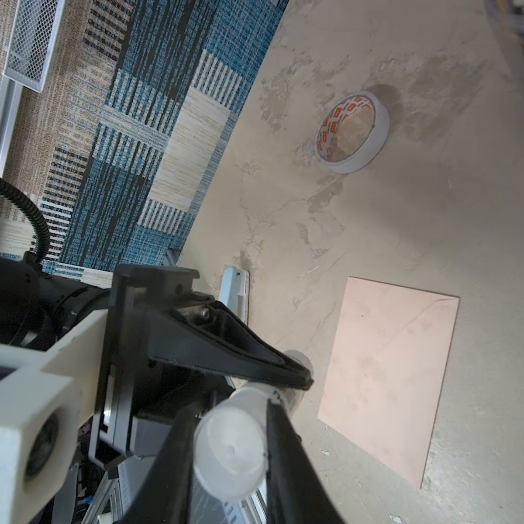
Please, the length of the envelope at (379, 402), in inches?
6.3 in
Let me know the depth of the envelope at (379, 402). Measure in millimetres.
298 mm
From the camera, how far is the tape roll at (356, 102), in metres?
0.377 m
